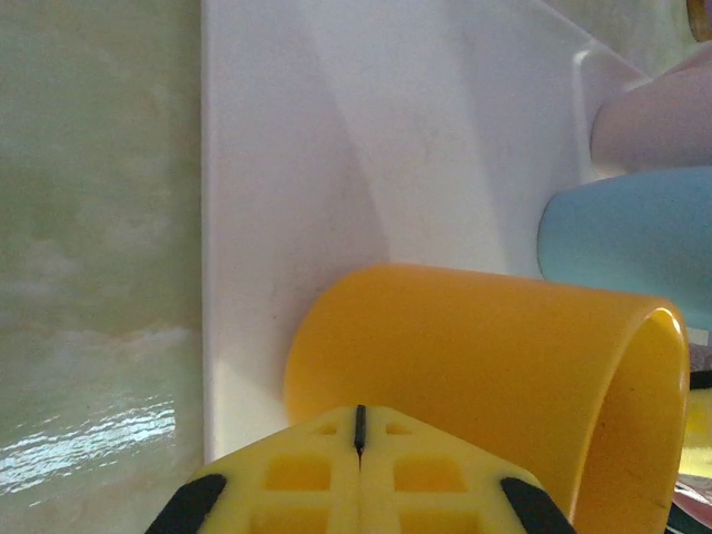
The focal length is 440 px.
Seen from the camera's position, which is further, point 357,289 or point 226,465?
point 357,289

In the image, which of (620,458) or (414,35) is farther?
(414,35)

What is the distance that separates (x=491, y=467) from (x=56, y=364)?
0.10 meters

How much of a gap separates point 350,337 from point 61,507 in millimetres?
88

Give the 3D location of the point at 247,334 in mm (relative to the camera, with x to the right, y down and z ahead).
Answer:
(-34, 21, 139)

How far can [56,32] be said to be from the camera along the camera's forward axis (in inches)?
4.01

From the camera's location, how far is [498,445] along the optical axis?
8.9 cm

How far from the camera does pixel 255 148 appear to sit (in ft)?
0.44

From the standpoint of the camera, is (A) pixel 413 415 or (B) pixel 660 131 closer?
(A) pixel 413 415

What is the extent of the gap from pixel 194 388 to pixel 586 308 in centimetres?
11.1

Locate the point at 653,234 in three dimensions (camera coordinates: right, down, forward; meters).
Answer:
(0.139, -0.015, 0.202)

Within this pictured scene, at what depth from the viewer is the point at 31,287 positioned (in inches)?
4.10

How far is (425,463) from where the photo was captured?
7.1 cm

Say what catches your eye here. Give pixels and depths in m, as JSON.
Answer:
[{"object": "yellow cup", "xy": [478, 367], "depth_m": 0.100}, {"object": "blue cup", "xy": [623, 250], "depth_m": 0.213}]

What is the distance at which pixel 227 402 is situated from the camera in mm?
135

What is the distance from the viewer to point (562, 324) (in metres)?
0.10

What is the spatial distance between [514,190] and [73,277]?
203mm

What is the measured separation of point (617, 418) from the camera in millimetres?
133
